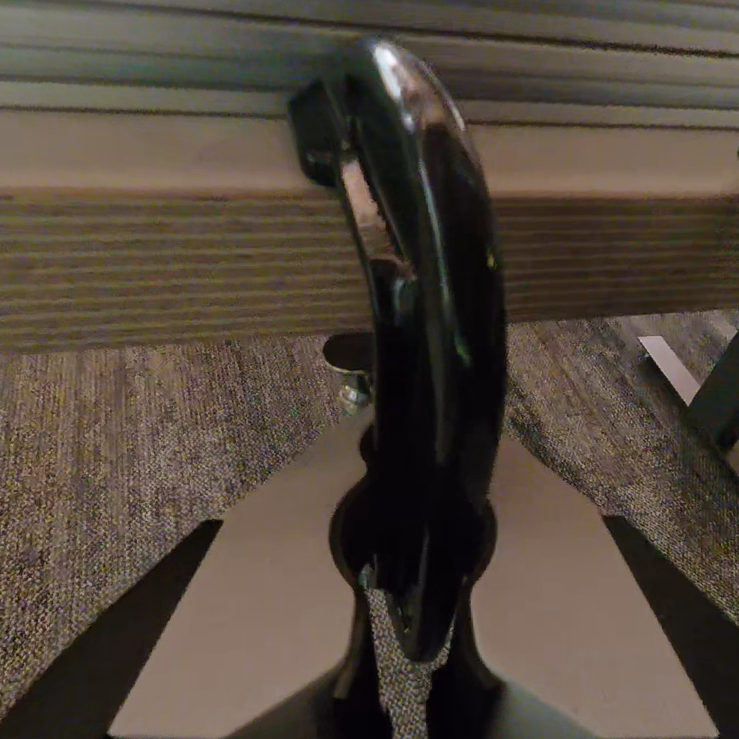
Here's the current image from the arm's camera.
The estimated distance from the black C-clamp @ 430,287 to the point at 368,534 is 0.05 m.
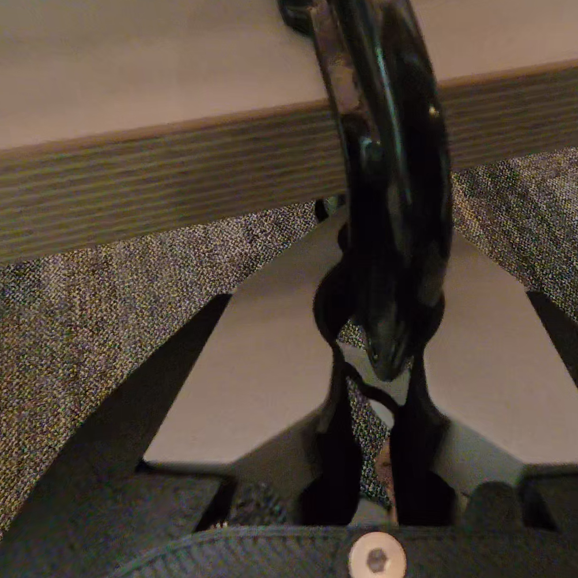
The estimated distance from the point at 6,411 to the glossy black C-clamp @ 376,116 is 0.87 m.
